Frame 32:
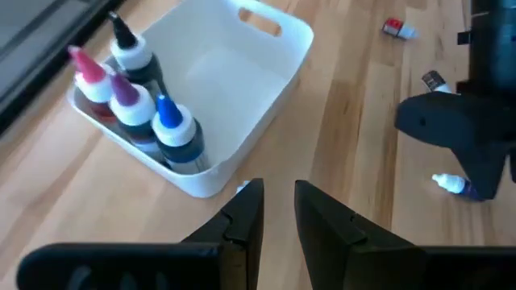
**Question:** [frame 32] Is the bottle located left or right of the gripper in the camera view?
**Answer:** Left.

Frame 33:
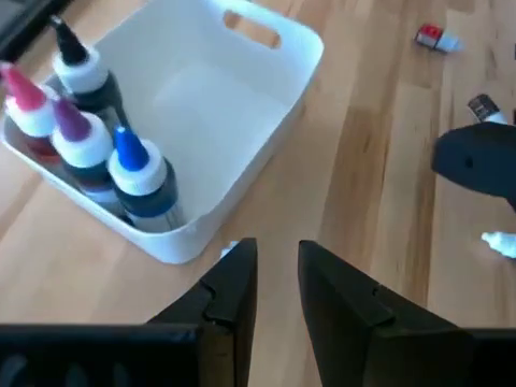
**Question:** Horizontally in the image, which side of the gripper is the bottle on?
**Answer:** Left.

